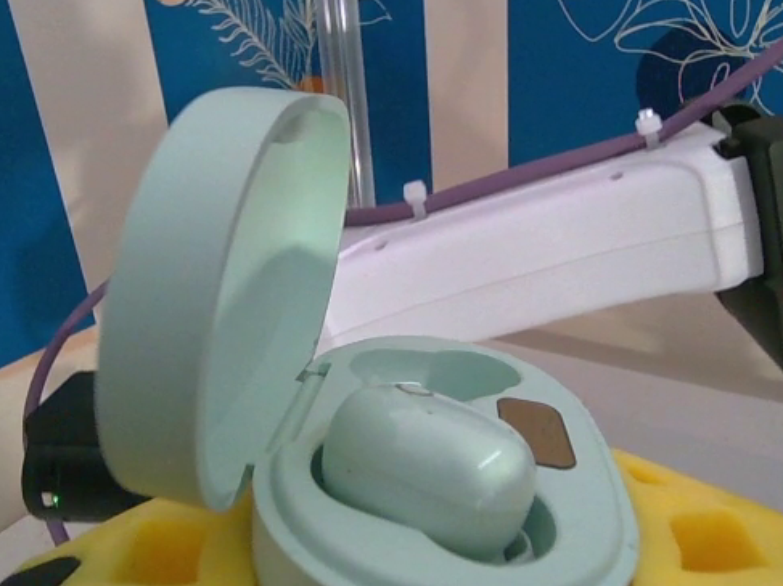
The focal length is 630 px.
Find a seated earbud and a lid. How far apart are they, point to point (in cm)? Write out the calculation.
Seated earbud: pixel (418, 459), depth ≈ 6.0 cm
Lid: pixel (203, 215), depth ≈ 5.3 cm
Offset across the image ≈ 2.9 cm
Depth offset = 6.0 - 5.3 = 0.7 cm
Straight-line distance = √(offset across the image² + depth offset²) = √(2.9² + 0.7²) = 3.0 cm
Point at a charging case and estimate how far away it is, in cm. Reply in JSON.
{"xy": [200, 389], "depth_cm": 5.3}
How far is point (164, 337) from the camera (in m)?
0.05
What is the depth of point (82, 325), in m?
0.59
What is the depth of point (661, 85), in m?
0.67
